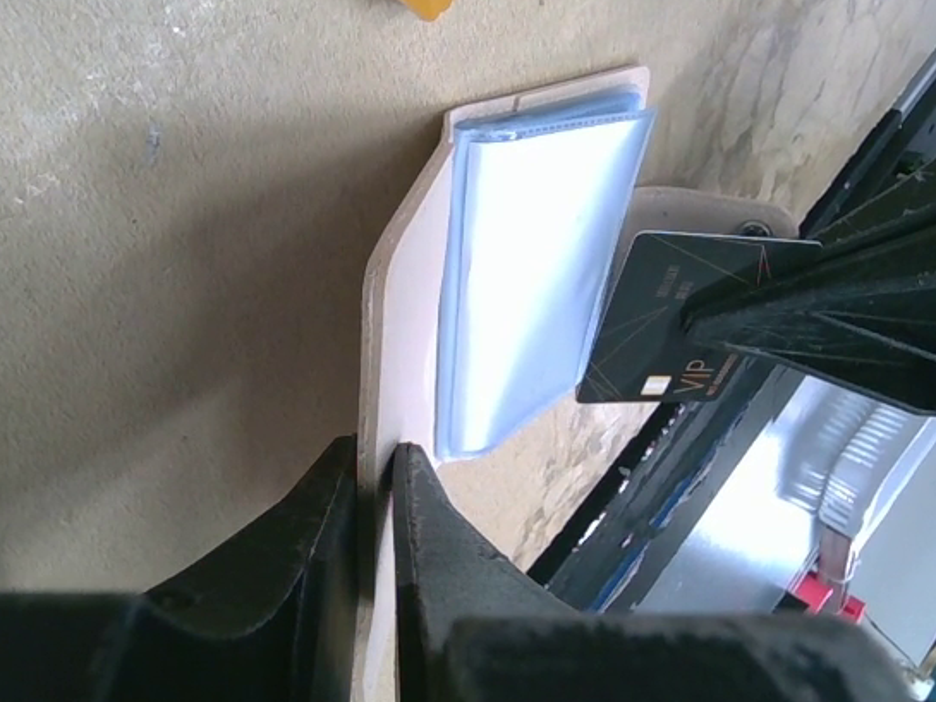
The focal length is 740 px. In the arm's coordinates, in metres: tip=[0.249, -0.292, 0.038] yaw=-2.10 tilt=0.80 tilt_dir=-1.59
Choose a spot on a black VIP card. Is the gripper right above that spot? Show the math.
Black VIP card: pixel (646, 363)
Spot straight below the gripper: (290, 392)
Offset right in the image ≈ 0.128 m
Offset up in the image ≈ -0.033 m, after correcting for the viewing angle (in raw pixels, the point is above the landing spot)
Image right, in the arm's axes = (cos(yaw), sin(yaw)) = (cos(-2.10), sin(-2.10)) = (-0.505, -0.863)
Image up, in the arm's axes = (-sin(yaw), cos(yaw)) = (0.863, -0.505)
Move = offset right × image right + offset up × image up = 0.128 × (-0.505, -0.863) + (-0.033) × (0.863, -0.505) = (-0.093, -0.094) m
New position = tip + move = (0.249, -0.292) + (-0.093, -0.094) = (0.156, -0.386) m
Length of the move = √((-0.093)² + (-0.094)²) = 0.132 m
Lined up (within 0.02 m)? 0.132 ≥ 0.02, so no
